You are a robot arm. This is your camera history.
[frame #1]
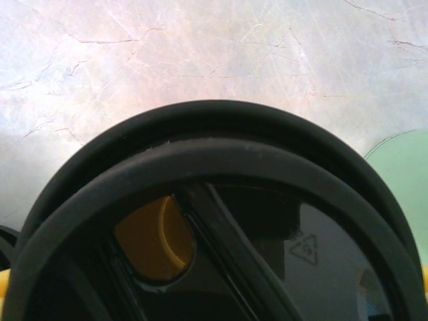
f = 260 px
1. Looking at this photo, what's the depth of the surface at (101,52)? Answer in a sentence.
The distance between the camera and the surface at (101,52) comes out to 167 mm.
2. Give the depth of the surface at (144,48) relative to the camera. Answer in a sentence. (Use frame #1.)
Looking through the camera, the surface at (144,48) is about 168 mm away.
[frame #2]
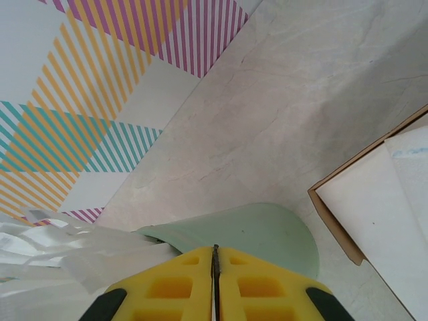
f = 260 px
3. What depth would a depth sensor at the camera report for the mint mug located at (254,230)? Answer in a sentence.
In this image, the depth of the mint mug located at (254,230) is roughly 187 mm.
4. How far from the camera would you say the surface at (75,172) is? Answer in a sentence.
The distance between the camera and the surface at (75,172) comes out to 327 mm.
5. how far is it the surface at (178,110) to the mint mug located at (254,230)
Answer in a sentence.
As the crow flies, the surface at (178,110) to the mint mug located at (254,230) is 211 mm.
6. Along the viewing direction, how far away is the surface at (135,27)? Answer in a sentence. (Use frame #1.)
The camera is separated from the surface at (135,27) by 168 mm.
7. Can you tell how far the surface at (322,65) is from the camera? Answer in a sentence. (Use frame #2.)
The surface at (322,65) lies at roughly 247 mm from the camera.
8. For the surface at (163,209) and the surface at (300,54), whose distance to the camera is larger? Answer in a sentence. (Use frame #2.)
Of the surface at (163,209) and the surface at (300,54), the more remote from the camera is the surface at (163,209).
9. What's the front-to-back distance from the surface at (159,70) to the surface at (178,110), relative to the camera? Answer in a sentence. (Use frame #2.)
The depth of the surface at (178,110) exceeds that of the surface at (159,70) by 66 mm.
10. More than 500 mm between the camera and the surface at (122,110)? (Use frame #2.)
no
